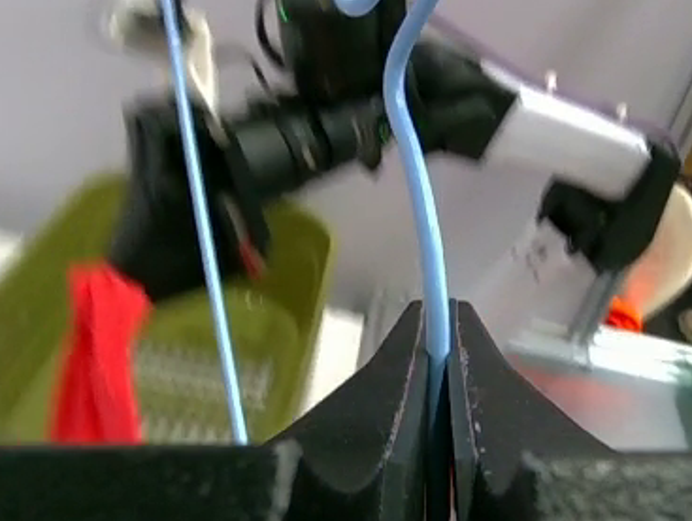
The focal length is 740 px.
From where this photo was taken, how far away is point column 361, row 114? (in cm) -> The distance between the lens and point column 361, row 114 is 43.5cm.
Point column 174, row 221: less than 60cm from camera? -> Yep
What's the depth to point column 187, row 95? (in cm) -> In camera coordinates, point column 187, row 95 has a depth of 38.9cm.
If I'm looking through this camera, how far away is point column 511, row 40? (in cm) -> The camera is separated from point column 511, row 40 by 79.7cm.
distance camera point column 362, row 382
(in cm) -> Along the camera's viewing axis, point column 362, row 382 is 10.1cm out.
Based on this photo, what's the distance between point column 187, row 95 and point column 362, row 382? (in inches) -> Point column 362, row 382 lies at a distance from point column 187, row 95 of about 12.4in.
